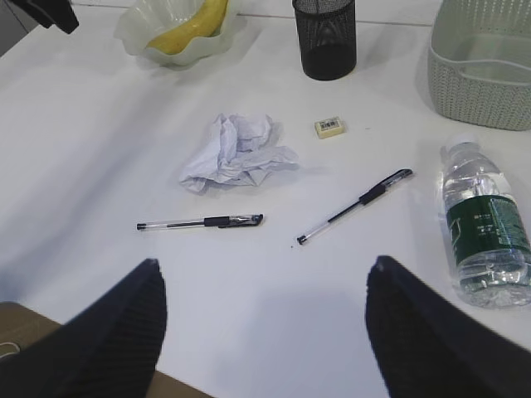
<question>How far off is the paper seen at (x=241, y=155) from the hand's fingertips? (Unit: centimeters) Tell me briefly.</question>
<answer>It measures 36.1 cm.</answer>
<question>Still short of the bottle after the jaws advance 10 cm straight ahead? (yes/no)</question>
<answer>Yes</answer>
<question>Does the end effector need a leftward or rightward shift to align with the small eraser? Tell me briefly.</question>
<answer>Right, I think.</answer>
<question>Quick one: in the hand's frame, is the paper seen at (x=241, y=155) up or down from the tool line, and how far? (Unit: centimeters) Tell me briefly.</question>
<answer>Move 9.4 cm down.</answer>
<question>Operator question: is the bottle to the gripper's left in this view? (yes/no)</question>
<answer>No</answer>
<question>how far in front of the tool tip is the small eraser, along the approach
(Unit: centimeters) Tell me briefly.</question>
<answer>Around 39.7 cm to go.</answer>
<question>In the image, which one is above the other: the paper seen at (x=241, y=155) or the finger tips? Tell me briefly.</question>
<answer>The paper seen at (x=241, y=155) appears above the finger tips in the image.</answer>
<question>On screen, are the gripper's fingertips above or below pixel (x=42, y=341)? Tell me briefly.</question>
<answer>The gripper's fingertips appear above pixel (x=42, y=341) in the image.</answer>
